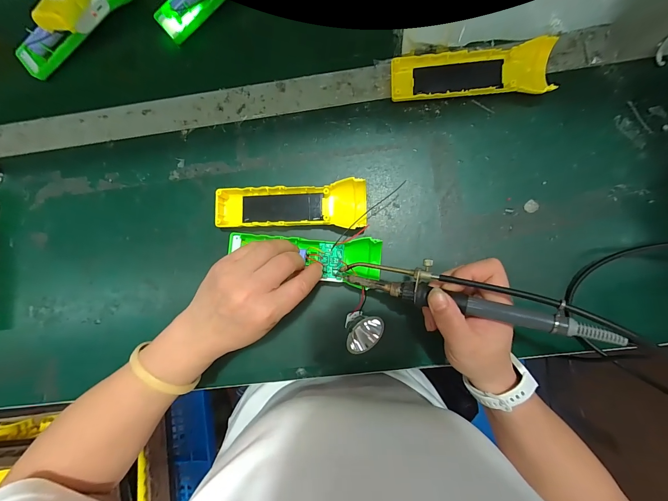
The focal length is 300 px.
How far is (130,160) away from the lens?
350 millimetres

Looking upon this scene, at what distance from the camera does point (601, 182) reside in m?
0.31

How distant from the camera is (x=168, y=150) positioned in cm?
34.7

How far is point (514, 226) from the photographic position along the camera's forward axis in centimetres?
31.6

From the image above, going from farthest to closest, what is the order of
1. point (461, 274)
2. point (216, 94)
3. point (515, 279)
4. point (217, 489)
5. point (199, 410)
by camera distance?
point (199, 410) → point (216, 94) → point (515, 279) → point (461, 274) → point (217, 489)

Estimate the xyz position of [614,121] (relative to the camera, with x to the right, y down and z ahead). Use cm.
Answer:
(29.9, -13.7, 31.5)

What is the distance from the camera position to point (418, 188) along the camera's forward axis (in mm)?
326

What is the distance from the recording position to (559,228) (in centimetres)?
31.2

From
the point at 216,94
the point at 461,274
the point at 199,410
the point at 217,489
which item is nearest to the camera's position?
the point at 217,489

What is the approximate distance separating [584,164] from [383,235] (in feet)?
0.73

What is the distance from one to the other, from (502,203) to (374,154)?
148mm

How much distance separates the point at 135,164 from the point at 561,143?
48.3cm

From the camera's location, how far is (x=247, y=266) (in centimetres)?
23.7

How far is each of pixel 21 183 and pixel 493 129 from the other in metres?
0.56

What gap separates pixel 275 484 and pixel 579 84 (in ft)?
1.51

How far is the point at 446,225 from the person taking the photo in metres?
0.32

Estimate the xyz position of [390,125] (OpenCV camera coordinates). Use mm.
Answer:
(63, -140, 331)

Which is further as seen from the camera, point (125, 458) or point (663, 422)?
point (663, 422)

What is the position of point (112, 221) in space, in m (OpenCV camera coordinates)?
(-0.259, -0.034, 0.345)

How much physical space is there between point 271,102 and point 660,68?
41.6 centimetres

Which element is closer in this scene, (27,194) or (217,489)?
(217,489)

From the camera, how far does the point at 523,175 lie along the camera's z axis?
319 millimetres
